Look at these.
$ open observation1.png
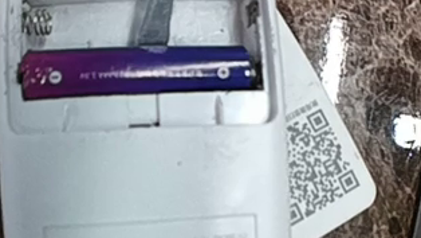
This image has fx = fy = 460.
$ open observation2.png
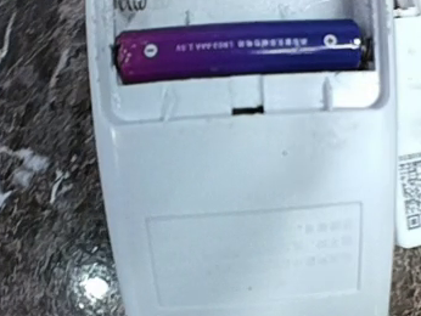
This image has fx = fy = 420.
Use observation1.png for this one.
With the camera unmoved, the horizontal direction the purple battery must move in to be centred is right.
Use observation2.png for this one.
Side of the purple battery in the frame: right.
